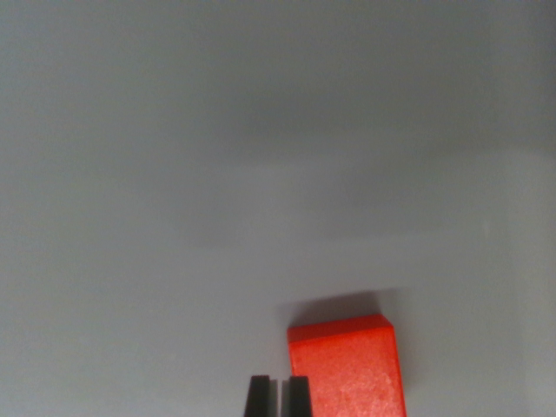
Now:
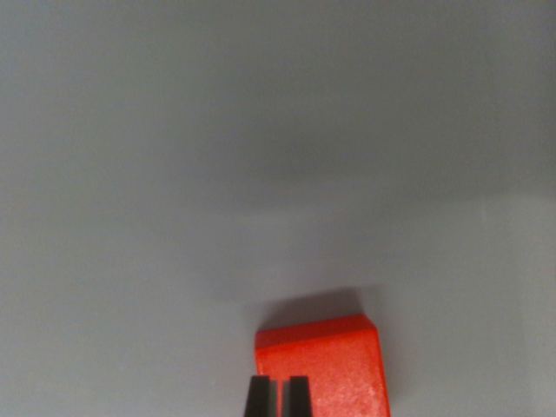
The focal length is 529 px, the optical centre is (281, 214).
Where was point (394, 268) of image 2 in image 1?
[408, 273]
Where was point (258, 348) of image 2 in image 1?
[291, 342]
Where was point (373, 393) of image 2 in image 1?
[390, 381]
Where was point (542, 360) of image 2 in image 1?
[538, 356]
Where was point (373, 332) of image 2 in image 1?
[390, 329]
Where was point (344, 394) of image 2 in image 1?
[365, 382]
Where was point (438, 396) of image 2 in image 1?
[446, 386]
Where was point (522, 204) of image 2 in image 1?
[520, 219]
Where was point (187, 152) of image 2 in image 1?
[229, 173]
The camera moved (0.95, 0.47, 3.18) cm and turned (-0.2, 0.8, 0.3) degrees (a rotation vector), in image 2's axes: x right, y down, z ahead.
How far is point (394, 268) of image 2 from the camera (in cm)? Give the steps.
Match in image 1: (408, 273)
Lens distortion: small
Without the rotation = (408, 273) rotated by (0.2, -0.8, -0.3) degrees = (400, 270)
Parallax in x = 400 - 394 = 6 px, too small to triangulate
Depth ≈ 20.9 cm
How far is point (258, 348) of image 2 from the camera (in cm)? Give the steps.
Match in image 1: (291, 342)
Lens distortion: small
Without the rotation = (291, 342) rotated by (0.2, -0.8, -0.3) degrees = (284, 340)
Parallax in x = 284 - 258 = 26 px
Pixels from centre = 284 - 281 = 3 px
Depth = (focal length × move right - pixels from centre × move ahead) / parallax = (529 × 0.95 - 3 × 3.18) / 26 = (502.55 - 9.54) / 26 = 493.01 / 26 = 19.0 cm
